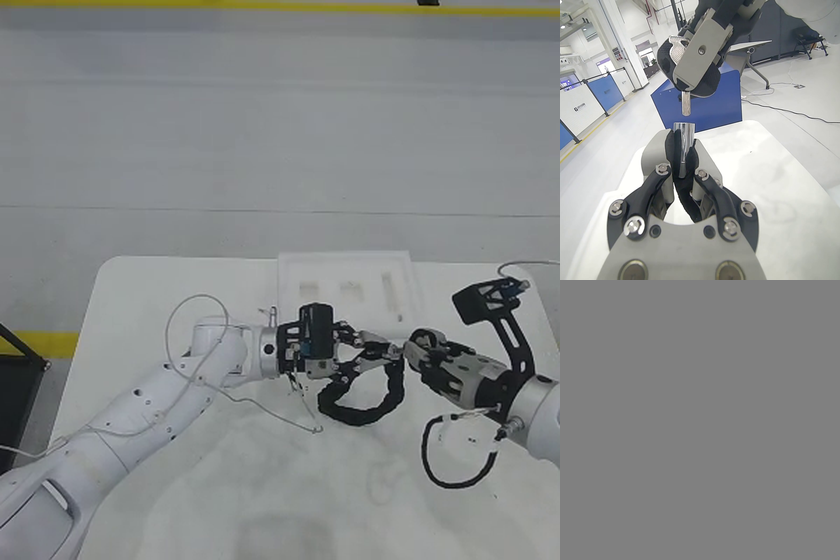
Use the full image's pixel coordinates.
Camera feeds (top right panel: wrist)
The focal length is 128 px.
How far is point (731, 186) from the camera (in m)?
0.35
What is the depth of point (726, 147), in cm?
47.4
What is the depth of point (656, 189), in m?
0.08
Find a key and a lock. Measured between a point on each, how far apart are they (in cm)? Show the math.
Key: pixel (686, 104), depth: about 11.7 cm
Lock: pixel (683, 130), depth: about 11.5 cm
Difference in the image plane: about 2.5 cm
Depth difference = 11.7 - 11.5 = 0.2 cm
Distance = sqrt(difference in the image plane^2 + depth difference^2) = sqrt(2.5^2 + 0.2^2) = 2.5 cm
